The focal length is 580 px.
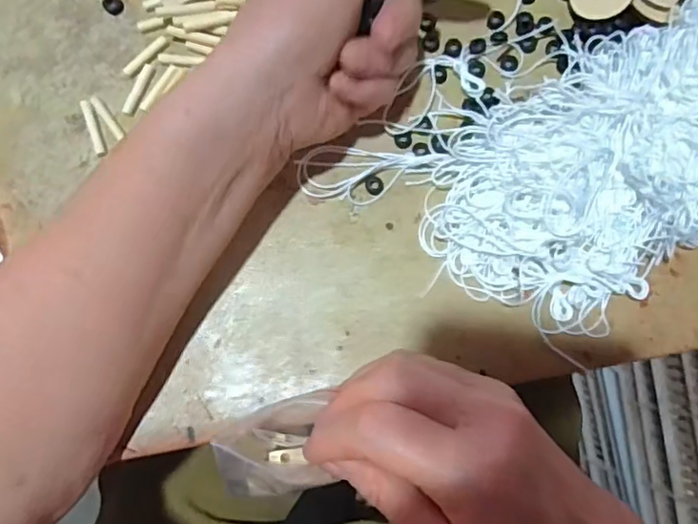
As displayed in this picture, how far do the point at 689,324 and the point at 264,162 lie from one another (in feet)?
0.804

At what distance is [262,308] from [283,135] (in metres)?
0.095

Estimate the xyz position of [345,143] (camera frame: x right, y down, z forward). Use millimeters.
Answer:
(-1, -65, 322)

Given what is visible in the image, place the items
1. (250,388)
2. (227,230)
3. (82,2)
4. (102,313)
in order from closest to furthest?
(102,313) < (227,230) < (250,388) < (82,2)

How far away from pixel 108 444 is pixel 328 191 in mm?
168

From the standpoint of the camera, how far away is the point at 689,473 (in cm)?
59.6

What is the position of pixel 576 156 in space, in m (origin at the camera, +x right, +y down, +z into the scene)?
(0.115, -0.053, 0.290)

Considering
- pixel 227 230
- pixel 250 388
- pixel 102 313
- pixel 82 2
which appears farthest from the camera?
pixel 82 2

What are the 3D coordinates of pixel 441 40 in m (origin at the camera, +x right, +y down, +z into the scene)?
(0.053, -0.126, 0.333)

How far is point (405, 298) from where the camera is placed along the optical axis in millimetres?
315

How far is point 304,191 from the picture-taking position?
1.047 feet

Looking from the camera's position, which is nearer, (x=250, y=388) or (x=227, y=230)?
(x=227, y=230)

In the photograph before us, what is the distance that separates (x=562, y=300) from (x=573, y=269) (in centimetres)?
1.8

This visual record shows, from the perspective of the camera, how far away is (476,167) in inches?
11.98

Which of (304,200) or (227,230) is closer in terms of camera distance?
(227,230)

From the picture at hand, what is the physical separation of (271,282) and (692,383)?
1.578 feet

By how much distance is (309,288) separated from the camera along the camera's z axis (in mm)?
311

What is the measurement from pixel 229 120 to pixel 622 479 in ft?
2.366

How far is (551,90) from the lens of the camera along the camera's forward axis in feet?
0.996

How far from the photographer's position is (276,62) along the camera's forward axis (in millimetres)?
245

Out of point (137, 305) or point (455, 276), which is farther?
point (455, 276)

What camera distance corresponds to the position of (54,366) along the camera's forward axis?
0.238 m

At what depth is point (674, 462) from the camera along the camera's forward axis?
0.613 meters
